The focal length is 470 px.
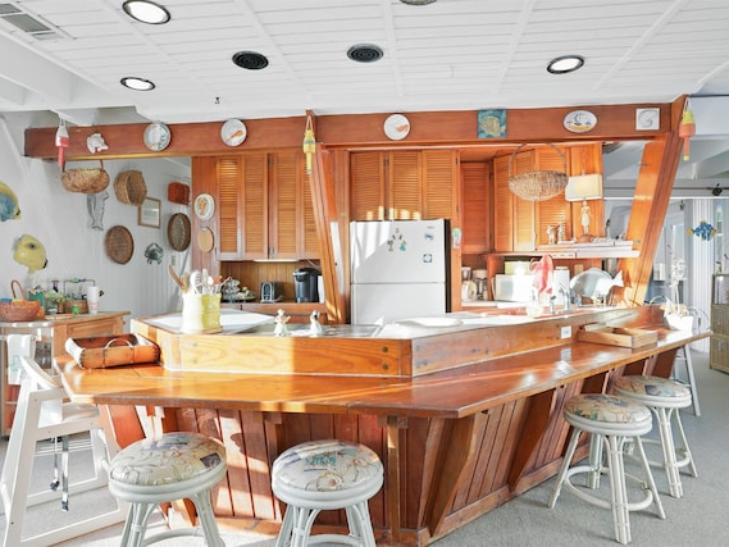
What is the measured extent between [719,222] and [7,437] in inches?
349

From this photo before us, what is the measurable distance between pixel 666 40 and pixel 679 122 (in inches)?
39.4

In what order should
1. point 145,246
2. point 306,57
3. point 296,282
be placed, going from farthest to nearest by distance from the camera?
point 145,246
point 296,282
point 306,57

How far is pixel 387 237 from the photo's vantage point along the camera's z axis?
461 cm

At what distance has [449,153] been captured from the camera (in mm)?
4844

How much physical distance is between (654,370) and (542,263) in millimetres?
1494

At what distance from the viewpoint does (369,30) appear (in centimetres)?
229

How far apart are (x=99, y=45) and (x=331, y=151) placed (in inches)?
75.0

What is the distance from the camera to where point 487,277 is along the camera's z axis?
5.52m

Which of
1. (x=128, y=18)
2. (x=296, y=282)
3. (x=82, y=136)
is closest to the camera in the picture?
(x=128, y=18)

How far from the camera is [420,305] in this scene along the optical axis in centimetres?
452

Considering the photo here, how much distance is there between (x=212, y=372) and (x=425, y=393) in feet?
3.49

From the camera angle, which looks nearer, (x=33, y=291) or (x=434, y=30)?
(x=434, y=30)

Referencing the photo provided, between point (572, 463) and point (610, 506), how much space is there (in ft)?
2.55

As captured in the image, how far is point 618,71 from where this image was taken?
276 cm

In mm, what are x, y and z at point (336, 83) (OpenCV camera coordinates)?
(-179, -1216, 2993)

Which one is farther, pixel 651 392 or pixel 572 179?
pixel 572 179

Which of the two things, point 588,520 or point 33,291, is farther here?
point 33,291

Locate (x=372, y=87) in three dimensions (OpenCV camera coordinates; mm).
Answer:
(52, -1219, 3056)

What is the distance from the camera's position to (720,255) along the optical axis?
22.2 feet

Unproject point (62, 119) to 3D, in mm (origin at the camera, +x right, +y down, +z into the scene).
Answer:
(-2384, -1214, 3736)

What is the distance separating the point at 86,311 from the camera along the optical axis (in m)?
4.42

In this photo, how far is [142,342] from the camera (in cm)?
249
